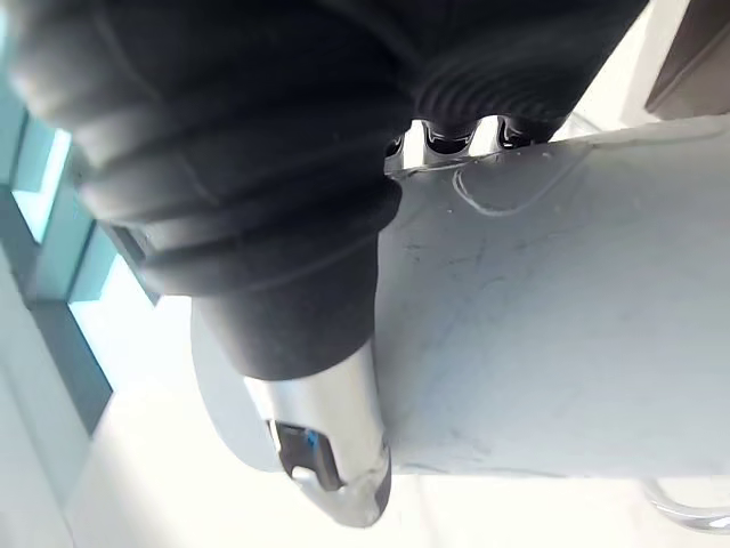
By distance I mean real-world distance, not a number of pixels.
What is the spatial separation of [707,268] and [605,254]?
0.066ft

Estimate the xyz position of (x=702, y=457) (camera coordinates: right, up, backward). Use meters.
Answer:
(0.080, -0.039, -0.078)

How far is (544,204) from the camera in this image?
0.09 meters

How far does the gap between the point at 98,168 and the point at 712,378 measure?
0.419 feet

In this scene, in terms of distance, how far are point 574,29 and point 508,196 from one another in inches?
1.48

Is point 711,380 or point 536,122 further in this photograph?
point 536,122

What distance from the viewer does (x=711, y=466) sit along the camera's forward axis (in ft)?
0.26

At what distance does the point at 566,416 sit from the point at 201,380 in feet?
0.34

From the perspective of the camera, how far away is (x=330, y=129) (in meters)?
0.05

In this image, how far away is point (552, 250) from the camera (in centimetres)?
8.8

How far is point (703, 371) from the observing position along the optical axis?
7.6 cm

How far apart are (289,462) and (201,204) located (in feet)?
0.21

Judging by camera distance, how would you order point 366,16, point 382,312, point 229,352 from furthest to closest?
point 382,312
point 229,352
point 366,16

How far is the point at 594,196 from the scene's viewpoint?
0.09m

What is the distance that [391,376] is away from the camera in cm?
10.1

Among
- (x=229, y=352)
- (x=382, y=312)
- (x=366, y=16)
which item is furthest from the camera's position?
(x=382, y=312)

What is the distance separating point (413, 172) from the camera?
0.11 m

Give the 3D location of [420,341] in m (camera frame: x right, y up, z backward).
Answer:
(0.018, -0.015, -0.099)

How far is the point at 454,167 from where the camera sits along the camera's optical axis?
0.10 meters

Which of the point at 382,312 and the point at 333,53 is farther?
the point at 382,312

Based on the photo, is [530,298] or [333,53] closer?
[333,53]

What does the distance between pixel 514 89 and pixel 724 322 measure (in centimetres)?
7.0

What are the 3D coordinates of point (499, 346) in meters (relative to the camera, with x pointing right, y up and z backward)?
(0.038, -0.015, -0.090)
